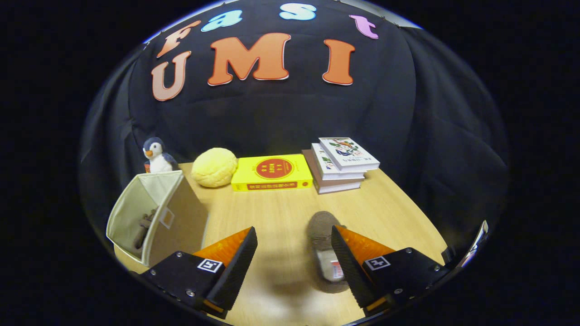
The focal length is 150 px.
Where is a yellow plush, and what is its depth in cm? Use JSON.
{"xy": [216, 162], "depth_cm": 41.7}
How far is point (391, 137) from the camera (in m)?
0.725
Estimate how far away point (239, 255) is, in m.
0.085
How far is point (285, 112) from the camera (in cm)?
61.1
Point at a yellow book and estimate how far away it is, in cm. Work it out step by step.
Position in the image: (277, 172)
Edges: (233, 175), (309, 170)
Span in the image = sqrt((309 - 233)^2 + (175 - 170)^2) = 76 px
Actual span ≈ 25.6 cm
Distance = focal length * actual span / span in the image = 150 * 25.6 / 76 = 50.5 cm
